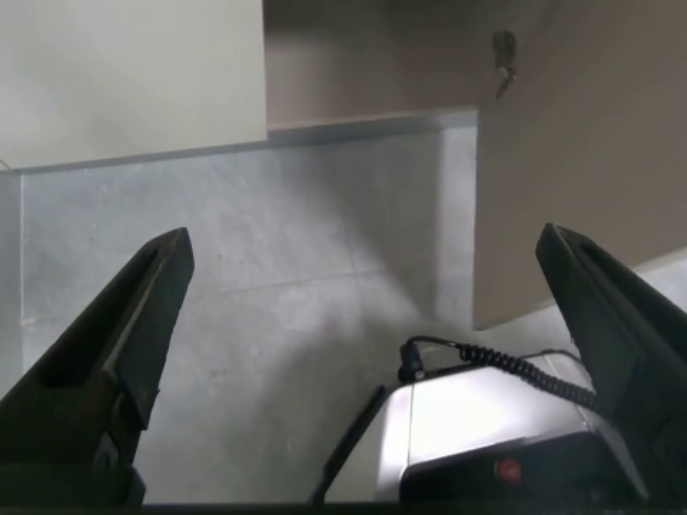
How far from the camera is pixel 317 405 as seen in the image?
756 mm

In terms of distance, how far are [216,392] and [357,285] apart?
0.972 ft

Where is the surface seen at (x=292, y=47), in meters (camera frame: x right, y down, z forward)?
(-0.090, -0.368, 0.817)

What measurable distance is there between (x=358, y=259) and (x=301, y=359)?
0.206 meters

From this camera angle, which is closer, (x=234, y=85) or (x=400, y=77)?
(x=234, y=85)

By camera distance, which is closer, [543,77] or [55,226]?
[543,77]

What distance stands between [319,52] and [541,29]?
36.2cm

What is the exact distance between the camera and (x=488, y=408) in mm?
552

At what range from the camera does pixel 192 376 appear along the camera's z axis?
2.443 feet

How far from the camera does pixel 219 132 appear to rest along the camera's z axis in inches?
28.74

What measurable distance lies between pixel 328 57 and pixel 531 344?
2.047 feet

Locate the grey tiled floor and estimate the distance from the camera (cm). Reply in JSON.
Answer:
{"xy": [278, 245], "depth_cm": 83.5}

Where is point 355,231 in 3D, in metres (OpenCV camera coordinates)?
(0.021, -0.049, 0.863)

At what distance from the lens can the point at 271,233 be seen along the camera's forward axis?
84.0cm

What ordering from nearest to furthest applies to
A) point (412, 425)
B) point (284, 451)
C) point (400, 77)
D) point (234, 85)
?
point (412, 425) < point (234, 85) < point (284, 451) < point (400, 77)

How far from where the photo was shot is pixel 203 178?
0.853 m

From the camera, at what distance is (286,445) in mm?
729

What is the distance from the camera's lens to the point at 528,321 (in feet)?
2.778
